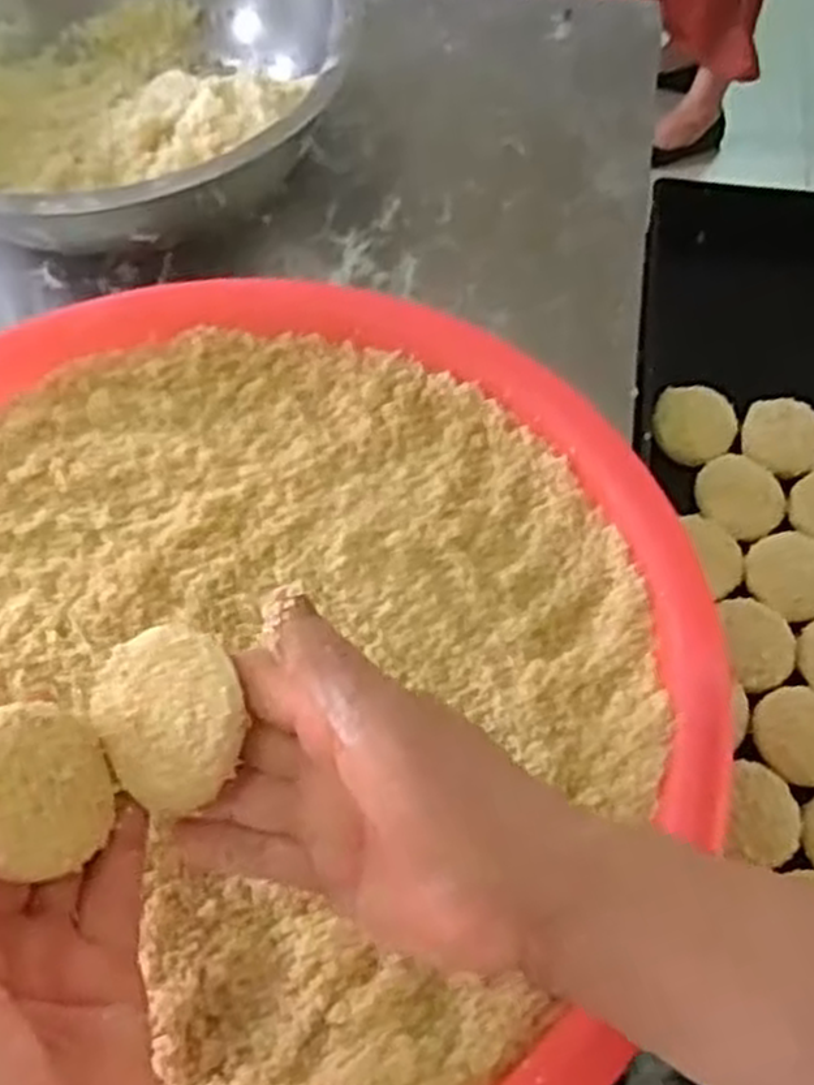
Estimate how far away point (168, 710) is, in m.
0.357
